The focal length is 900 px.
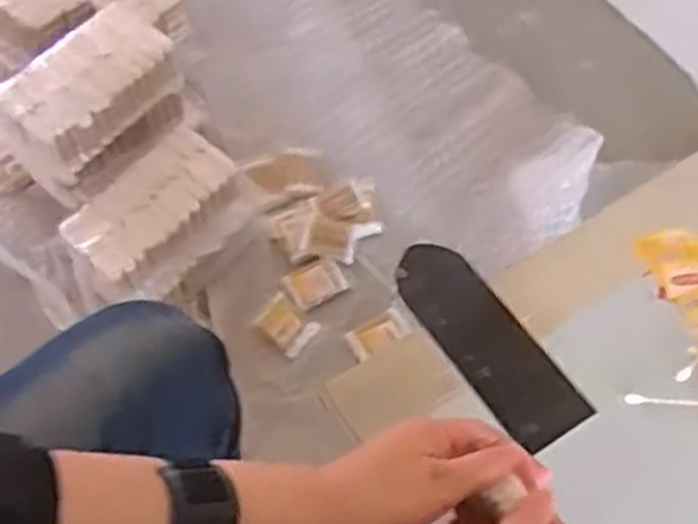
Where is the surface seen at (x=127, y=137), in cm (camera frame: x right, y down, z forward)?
(-29.0, -16.3, 118.9)

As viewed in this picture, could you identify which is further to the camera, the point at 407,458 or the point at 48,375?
the point at 48,375

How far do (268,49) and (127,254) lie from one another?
45.5cm

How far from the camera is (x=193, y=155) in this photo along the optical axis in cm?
109.7

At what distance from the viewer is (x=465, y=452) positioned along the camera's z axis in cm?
51.8

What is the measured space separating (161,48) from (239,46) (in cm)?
24.7

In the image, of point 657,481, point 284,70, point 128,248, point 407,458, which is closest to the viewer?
point 407,458

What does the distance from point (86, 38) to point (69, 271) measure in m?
0.29

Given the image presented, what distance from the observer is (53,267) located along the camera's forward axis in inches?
45.80

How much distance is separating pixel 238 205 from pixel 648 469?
66.5cm

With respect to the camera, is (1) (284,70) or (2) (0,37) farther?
(1) (284,70)

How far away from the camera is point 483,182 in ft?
4.07

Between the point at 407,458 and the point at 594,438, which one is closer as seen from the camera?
the point at 407,458

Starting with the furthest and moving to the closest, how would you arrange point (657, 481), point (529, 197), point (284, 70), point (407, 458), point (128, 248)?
1. point (284, 70)
2. point (529, 197)
3. point (128, 248)
4. point (657, 481)
5. point (407, 458)

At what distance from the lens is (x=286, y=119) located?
1231 millimetres

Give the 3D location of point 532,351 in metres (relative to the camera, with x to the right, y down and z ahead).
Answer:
(0.131, 0.064, 0.636)

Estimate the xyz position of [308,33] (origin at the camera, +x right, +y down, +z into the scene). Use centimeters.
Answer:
(-6.2, -34.7, 136.7)

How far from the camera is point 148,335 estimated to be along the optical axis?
0.65 metres

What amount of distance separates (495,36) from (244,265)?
1.753 ft

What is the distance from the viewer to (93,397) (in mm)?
625

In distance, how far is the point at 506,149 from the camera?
1.26 m

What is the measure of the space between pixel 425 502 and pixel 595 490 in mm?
154

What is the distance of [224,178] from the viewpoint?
3.583 ft
